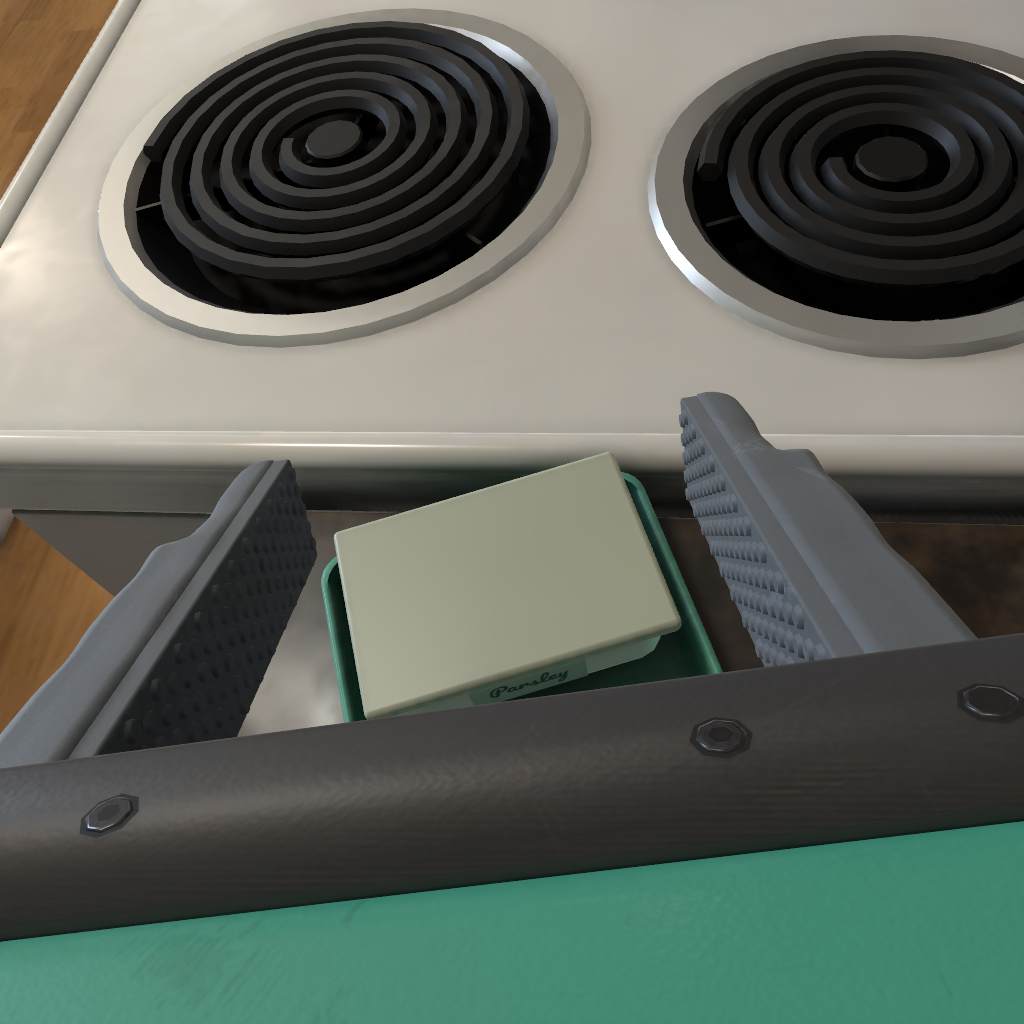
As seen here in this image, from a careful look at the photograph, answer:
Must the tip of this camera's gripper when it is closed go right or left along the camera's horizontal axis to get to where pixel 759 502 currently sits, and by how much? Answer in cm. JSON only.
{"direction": "right", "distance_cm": 4.1}

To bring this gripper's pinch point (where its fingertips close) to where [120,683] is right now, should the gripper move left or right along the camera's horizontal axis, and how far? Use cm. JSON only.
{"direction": "left", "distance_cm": 4.6}

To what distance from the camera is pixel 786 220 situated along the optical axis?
1.120ft

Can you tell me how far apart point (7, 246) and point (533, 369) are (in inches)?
10.76

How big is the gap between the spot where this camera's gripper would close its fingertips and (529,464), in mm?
120

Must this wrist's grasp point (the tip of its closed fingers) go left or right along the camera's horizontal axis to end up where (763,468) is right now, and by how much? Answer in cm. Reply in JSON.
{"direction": "right", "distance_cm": 4.5}

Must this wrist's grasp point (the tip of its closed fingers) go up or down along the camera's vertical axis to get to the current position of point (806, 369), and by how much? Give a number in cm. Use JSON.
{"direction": "up", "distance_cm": 4.5}

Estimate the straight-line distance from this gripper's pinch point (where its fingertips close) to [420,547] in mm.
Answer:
86

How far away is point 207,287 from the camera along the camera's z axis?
399 millimetres

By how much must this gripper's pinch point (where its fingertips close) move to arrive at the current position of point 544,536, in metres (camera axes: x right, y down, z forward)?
(0.014, 0.015, 0.077)

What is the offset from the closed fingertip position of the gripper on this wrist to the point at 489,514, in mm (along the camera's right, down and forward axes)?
(-3, 8, 84)

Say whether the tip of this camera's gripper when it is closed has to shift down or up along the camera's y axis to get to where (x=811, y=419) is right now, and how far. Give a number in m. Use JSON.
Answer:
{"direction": "up", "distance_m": 0.025}

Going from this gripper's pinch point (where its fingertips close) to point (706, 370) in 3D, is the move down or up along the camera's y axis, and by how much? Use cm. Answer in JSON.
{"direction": "up", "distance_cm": 4.5}

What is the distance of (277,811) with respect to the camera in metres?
0.068

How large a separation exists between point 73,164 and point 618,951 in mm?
495

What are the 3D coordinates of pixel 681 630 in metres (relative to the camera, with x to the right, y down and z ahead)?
(0.054, 0.038, 0.274)

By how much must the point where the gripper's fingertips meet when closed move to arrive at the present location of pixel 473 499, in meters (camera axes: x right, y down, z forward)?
(-0.008, 0.003, 0.087)

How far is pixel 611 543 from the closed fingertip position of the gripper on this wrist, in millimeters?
82

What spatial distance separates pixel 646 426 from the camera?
30.8 cm

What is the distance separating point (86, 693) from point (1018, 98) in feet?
1.349
